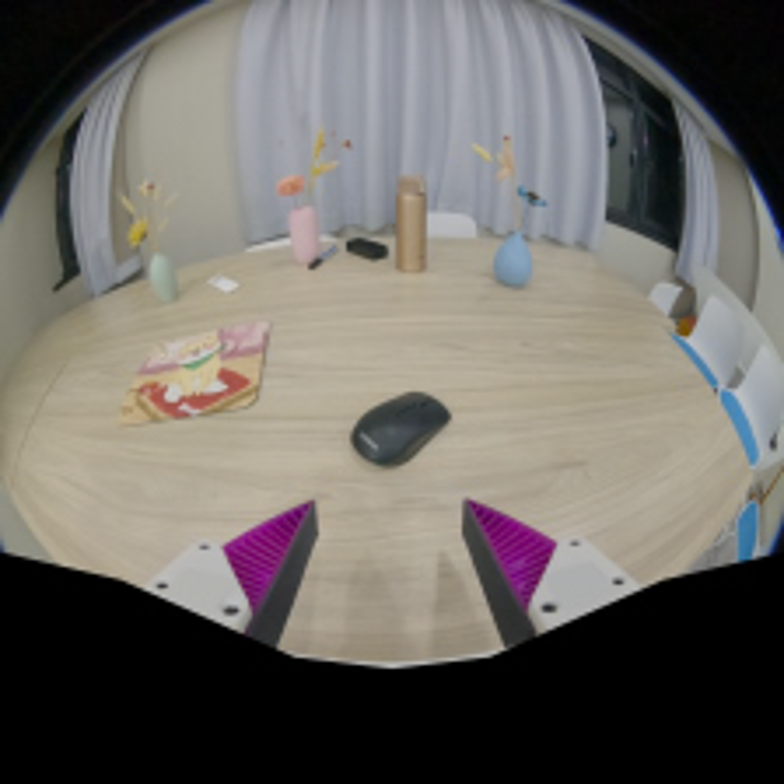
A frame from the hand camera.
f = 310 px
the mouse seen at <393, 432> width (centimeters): 5
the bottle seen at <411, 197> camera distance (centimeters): 52
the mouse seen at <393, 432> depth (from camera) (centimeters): 29
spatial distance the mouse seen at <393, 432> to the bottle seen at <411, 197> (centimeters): 48
